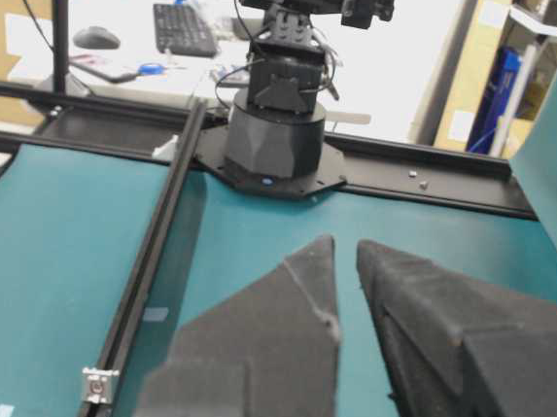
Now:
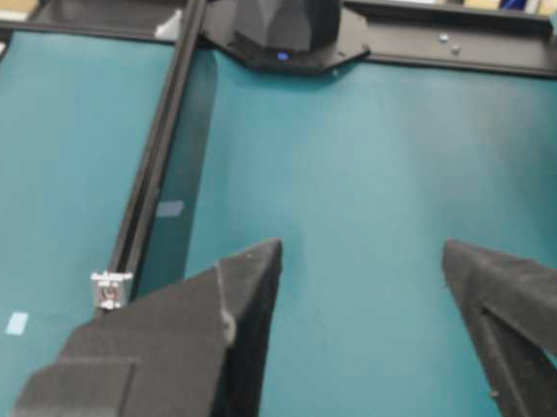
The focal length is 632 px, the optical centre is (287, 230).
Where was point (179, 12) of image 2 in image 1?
[175, 136]
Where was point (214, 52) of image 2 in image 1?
[204, 174]
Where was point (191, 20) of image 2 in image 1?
[186, 144]
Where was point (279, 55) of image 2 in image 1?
[264, 180]
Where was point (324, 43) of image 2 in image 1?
[305, 171]
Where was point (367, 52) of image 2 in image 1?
[344, 182]
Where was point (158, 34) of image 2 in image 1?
[155, 155]
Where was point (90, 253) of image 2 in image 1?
[78, 351]
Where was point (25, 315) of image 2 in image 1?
[11, 407]
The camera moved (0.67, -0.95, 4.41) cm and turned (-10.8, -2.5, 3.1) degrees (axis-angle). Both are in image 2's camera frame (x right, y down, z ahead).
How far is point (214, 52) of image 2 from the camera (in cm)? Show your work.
Same point in image 1: (204, 174)
Lens distortion: small
Corrected for the turn = (204, 174) rotated by (10.8, 2.5, -3.1) degrees = (223, 55)
Shift in x = 223 - 214 = 9 px, too small to triangulate
Depth ≈ 74.5 cm
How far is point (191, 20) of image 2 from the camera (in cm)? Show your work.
Same point in image 1: (186, 144)
Lens distortion: small
Corrected for the turn = (186, 144) rotated by (10.8, 2.5, -3.1) degrees = (202, 24)
Shift in x = 202 - 191 = 11 px
Pixels from centre = 202 - 287 = -85 px
Depth = (focal length · move right - pixels from centre · move ahead) / shift = (632 · 0.67 - (-85) · 4.41) / 11 = (423.44 - (-374.85)) / 11 = 798.29 / 11 = 72.6 cm
